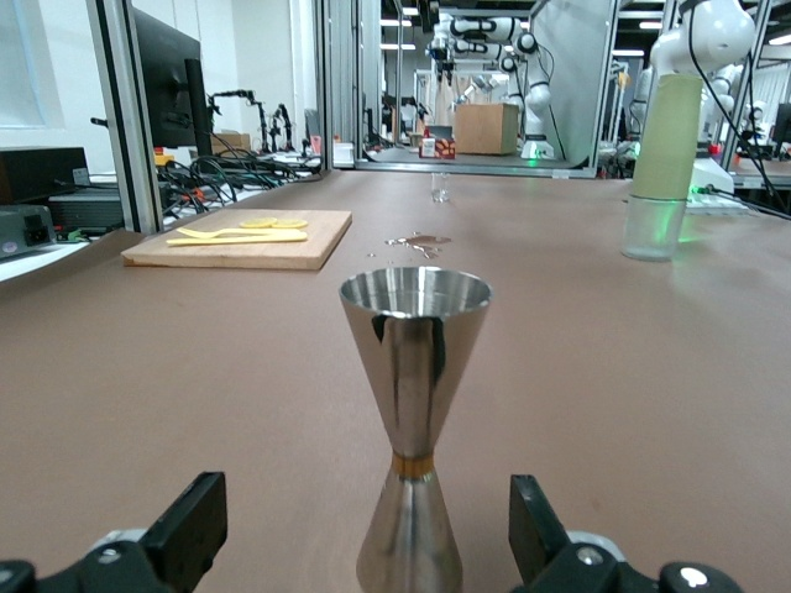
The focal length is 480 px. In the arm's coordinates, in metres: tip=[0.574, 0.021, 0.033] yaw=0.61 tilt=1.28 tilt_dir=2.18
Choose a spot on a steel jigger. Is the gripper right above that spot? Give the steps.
Steel jigger: at (413, 419)
Spot straight below the gripper: (370, 482)
Error right in the picture ≈ 0.014 m
Error up in the picture ≈ -0.008 m, ignoring height (the point only appears above the landing spot because of the viewpoint)
Picture right, in the arm's axes = (cos(yaw), sin(yaw)) = (cos(0.61), sin(0.61)) = (0.820, 0.573)
Picture up, in the arm's axes = (-sin(yaw), cos(yaw)) = (-0.573, 0.820)
Move = error right × picture right + error up × picture up = 0.014 × (0.820, 0.573) + (-0.008) × (-0.573, 0.820) = (0.016, 0.001) m
Target = tip + move = (0.574, 0.021) + (0.016, 0.001) = (0.590, 0.022) m
Distance to move = √(0.016² + 0.001²) = 0.016 m
Lined up (within 0.02 m)? 0.016 < 0.02, so yes
